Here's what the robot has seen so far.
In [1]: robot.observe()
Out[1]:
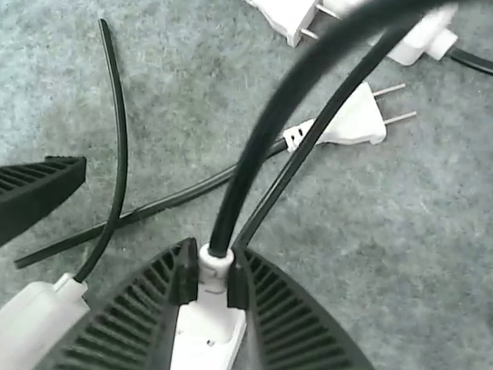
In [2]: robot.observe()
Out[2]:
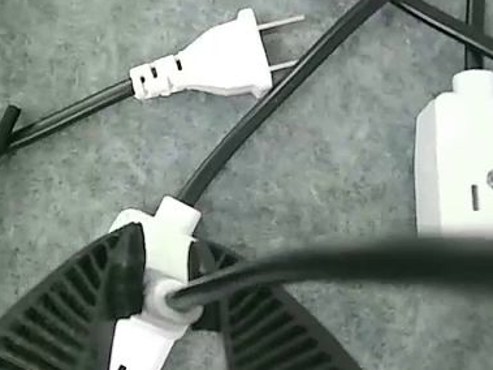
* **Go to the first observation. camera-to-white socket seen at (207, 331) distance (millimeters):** 131
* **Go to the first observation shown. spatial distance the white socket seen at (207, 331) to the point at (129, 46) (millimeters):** 141
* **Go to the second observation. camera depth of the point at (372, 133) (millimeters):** 177
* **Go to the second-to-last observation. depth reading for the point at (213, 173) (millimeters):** 181
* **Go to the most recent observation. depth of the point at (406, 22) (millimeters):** 178
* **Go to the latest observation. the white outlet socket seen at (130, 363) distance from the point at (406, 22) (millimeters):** 125
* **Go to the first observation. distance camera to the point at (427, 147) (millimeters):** 170
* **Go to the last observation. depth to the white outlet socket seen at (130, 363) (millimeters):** 152
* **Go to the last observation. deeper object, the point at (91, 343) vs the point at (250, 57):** point at (250, 57)
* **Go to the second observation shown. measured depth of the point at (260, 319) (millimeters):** 104
